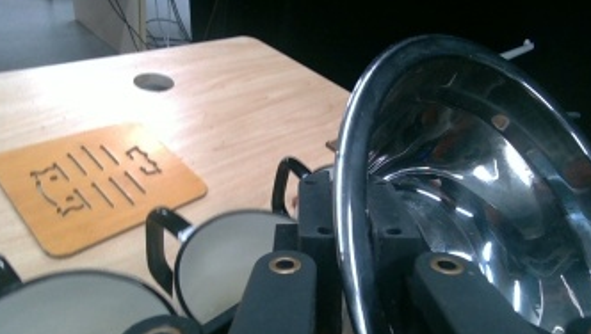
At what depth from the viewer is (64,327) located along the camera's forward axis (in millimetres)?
160

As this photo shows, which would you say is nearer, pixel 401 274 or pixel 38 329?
pixel 401 274

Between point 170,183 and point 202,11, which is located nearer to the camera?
point 170,183

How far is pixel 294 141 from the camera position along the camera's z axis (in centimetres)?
47.1

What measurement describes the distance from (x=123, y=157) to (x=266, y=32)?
1.45 metres

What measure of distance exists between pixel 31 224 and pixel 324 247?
0.990 feet

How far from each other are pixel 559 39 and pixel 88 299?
112.8cm

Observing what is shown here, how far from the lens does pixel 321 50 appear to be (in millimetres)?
1556

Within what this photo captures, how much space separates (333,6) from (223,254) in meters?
1.40

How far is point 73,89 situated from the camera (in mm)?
455

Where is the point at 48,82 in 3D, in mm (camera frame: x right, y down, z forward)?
(-286, -98, 454)

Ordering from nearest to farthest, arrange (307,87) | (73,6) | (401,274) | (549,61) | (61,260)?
(401,274)
(61,260)
(307,87)
(549,61)
(73,6)

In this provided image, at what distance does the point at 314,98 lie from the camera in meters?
0.57

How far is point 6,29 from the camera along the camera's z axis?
1.73 m

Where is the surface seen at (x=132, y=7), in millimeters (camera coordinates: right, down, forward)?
(-656, -642, 1587)

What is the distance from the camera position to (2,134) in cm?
37.1

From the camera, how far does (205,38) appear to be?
1.55m

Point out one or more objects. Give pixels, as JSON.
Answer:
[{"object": "bowl", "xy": [501, 210]}]
